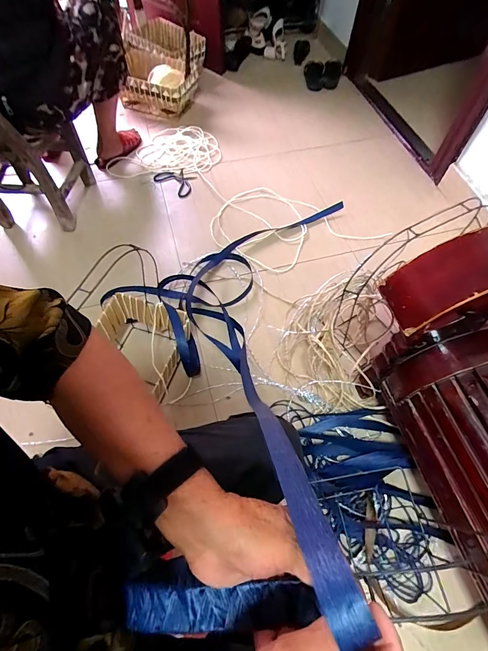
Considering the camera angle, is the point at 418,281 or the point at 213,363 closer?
the point at 418,281

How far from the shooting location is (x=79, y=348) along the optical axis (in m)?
0.293

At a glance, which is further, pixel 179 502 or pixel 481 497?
pixel 481 497

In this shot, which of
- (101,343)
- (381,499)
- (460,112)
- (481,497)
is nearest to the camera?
(101,343)

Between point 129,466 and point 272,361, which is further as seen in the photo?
point 272,361

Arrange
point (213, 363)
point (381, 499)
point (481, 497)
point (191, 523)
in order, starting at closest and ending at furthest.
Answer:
point (191, 523) → point (481, 497) → point (381, 499) → point (213, 363)

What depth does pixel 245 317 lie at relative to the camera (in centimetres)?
109.5

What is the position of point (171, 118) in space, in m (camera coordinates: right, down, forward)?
(-0.338, -0.960, 1.592)

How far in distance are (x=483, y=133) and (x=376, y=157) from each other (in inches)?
15.33

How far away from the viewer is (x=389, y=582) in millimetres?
752

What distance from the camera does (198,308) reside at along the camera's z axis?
1.084m

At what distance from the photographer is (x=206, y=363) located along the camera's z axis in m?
1.002

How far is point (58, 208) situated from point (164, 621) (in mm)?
1284

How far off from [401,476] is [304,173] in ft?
4.053

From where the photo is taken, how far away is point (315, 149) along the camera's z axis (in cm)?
151.0

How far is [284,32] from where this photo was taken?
1.879m

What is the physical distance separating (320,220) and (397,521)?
989 mm

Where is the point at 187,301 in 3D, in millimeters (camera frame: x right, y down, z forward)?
(-181, -78, 1092)

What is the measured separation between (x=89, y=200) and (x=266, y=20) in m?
1.398

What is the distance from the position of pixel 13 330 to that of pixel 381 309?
3.383 feet

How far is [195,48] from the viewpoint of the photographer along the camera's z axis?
1.569 metres

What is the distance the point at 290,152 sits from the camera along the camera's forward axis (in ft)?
4.941

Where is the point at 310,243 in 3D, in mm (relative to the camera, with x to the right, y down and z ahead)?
(240, -298, 1246)
